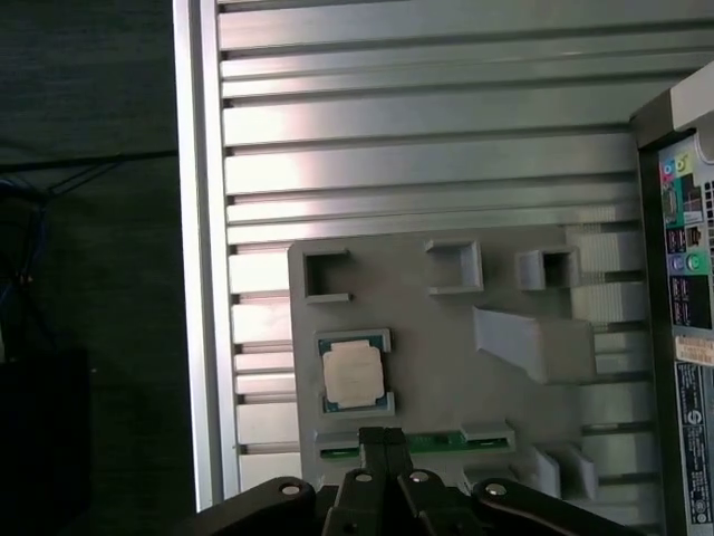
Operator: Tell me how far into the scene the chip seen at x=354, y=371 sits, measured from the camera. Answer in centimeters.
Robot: Somewhere near 32.8 centimeters.
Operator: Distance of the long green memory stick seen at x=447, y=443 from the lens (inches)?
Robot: Looks like 12.7 inches.
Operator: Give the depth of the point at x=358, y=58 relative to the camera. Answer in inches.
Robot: Looks like 14.1 inches.
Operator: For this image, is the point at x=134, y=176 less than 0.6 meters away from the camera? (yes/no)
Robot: no
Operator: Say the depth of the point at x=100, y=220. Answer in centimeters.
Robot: Depth: 121.1 centimeters.
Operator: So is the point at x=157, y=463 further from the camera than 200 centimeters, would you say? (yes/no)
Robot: no
